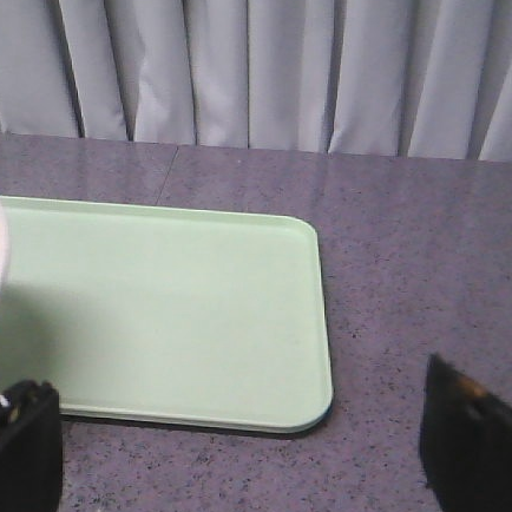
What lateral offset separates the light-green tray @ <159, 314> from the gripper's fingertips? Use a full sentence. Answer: The lateral offset of the light-green tray @ <159, 314> from the gripper fingertips is 5.6 cm to the left.
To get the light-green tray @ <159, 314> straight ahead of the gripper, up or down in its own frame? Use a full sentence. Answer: For pointing at the light-green tray @ <159, 314>, the required vertical shift in the gripper's frame is down.
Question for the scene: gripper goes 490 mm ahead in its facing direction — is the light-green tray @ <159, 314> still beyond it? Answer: No
